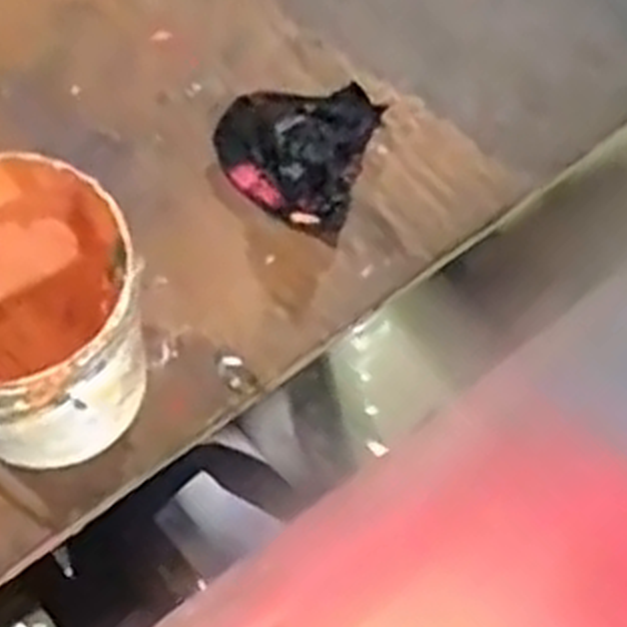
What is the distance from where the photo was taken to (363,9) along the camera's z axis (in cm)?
78.0

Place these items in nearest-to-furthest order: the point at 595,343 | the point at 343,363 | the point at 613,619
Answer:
the point at 613,619 → the point at 595,343 → the point at 343,363

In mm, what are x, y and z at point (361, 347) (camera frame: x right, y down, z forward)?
(50, 37, 1214)

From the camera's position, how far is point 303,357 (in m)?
0.660

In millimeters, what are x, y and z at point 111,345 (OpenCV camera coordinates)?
(-94, 15, 524)

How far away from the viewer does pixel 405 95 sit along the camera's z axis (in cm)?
73.7

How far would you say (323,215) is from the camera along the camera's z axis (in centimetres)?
68.0

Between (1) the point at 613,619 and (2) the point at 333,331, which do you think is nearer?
(1) the point at 613,619

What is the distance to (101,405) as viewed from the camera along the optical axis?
1.876ft

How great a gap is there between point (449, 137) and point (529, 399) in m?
0.188

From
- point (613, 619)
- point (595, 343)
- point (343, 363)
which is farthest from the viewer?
point (343, 363)

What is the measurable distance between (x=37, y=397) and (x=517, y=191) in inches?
13.54

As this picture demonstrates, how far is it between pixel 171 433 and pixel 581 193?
36.49 inches

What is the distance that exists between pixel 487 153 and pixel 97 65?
0.255 meters

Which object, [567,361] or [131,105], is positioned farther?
[131,105]

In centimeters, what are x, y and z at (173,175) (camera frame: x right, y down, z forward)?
(-8.7, -8.4, 71.1)

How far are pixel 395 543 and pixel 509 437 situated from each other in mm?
86

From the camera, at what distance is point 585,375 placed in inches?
24.93

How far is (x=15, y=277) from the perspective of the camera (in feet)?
2.065

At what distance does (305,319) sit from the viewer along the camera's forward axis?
2.184ft

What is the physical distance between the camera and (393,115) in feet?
2.393

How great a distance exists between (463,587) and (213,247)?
24.7cm
